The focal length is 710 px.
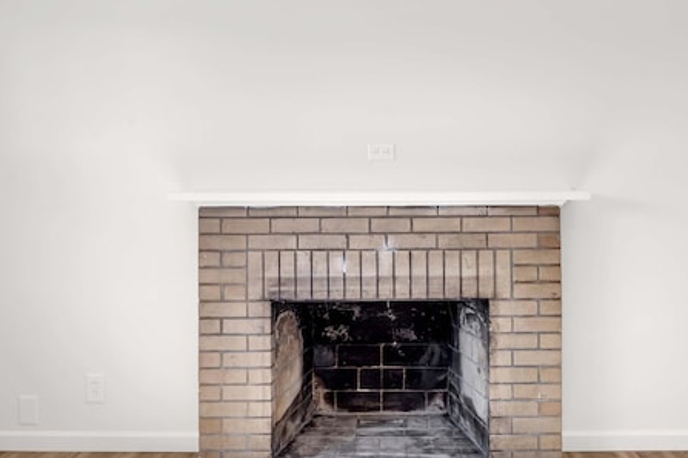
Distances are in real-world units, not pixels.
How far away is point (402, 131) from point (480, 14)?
0.59m

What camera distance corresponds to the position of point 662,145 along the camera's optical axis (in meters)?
3.01

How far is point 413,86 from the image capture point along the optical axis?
306 centimetres

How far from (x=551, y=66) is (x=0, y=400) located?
9.15 feet

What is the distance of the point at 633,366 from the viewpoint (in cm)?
299

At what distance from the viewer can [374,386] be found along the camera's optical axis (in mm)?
3442

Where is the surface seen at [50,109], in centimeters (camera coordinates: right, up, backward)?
(-126, 51, -316)

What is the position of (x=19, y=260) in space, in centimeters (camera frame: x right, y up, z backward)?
(-141, -14, -316)

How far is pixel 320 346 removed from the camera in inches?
136

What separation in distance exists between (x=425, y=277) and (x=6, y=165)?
1873mm

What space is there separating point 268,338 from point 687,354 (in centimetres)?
180

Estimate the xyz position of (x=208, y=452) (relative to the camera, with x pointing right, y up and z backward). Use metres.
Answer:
(-0.56, -0.92, -2.92)

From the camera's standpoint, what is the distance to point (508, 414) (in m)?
2.87

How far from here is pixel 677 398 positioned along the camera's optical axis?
117 inches

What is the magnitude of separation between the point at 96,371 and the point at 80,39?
1.43m

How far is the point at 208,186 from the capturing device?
312 cm

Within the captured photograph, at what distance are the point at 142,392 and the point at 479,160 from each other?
1.78 m

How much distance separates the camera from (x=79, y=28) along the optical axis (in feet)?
10.3
